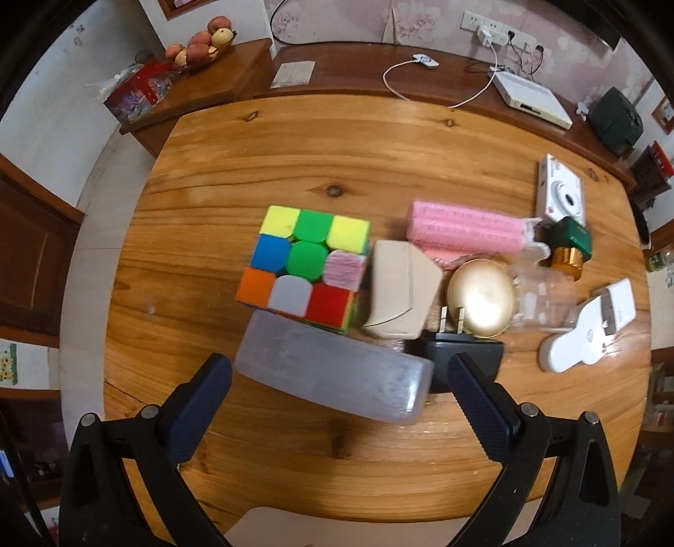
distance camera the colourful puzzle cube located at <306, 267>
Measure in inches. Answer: About 4.7 in from the camera.
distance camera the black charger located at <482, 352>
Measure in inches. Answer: About 5.2 in from the camera.
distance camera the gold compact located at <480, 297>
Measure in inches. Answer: About 5.8 in from the camera.
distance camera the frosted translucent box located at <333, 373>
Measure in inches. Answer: About 4.1 in from the camera.
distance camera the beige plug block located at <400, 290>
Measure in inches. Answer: About 5.7 in from the camera.
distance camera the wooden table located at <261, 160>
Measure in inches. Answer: About 7.9 in from the camera.
